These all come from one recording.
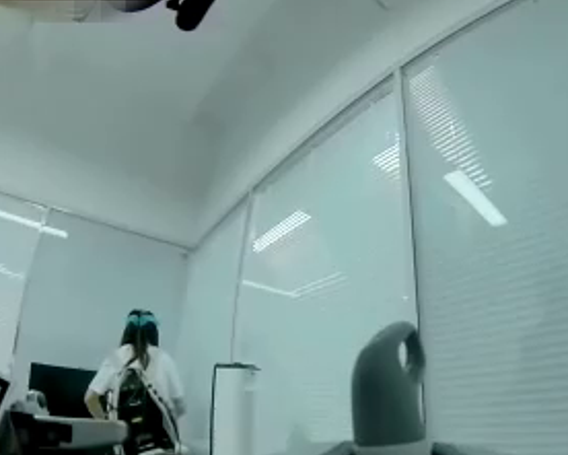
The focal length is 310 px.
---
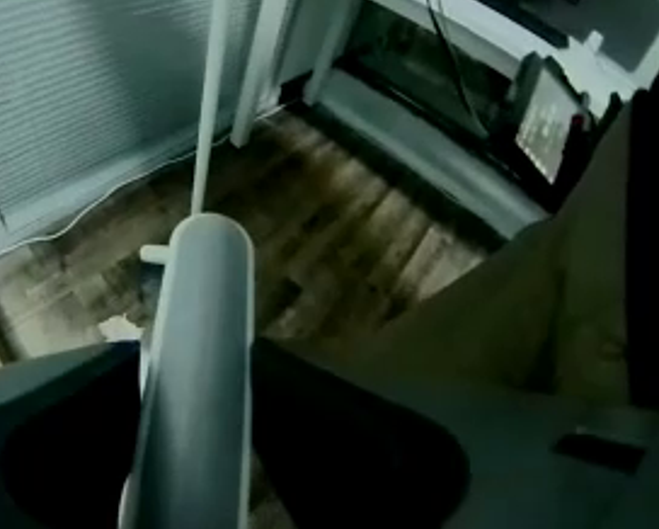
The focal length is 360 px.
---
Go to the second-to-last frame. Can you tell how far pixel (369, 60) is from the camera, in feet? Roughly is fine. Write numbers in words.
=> Four feet.
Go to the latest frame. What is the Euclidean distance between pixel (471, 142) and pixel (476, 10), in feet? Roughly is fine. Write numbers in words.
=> Three feet.
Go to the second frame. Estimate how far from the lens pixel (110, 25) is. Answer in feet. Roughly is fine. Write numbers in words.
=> Two feet.
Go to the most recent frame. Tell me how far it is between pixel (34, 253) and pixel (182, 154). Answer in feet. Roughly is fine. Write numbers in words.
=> Two feet.
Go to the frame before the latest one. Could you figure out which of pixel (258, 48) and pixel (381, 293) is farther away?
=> Pixel (258, 48).
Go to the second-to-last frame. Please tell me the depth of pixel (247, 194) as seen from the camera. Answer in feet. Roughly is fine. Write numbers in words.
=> Seven feet.
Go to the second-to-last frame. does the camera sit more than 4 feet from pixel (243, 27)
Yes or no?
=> Yes.
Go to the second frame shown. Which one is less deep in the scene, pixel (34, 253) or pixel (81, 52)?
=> Pixel (81, 52).
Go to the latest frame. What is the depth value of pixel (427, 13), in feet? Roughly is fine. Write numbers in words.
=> Two feet.
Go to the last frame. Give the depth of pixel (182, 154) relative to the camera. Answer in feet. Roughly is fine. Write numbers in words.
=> Three feet.
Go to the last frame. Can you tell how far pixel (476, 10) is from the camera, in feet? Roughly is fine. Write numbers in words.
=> Two feet.
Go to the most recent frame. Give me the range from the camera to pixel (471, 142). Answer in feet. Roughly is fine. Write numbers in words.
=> Five feet.
